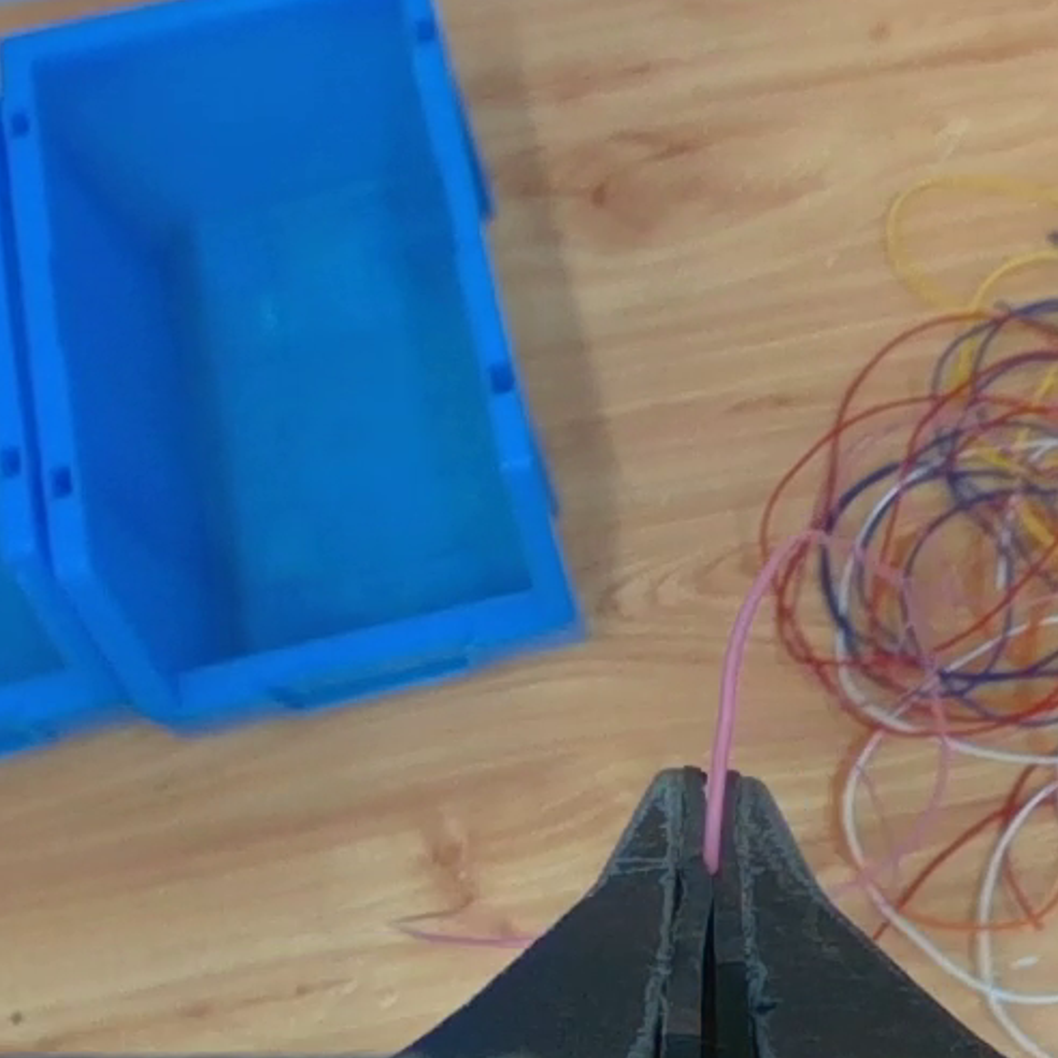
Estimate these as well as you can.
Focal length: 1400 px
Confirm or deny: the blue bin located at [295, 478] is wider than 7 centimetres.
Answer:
Yep
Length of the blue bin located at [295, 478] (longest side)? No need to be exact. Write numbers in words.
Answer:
Twenty-five centimetres
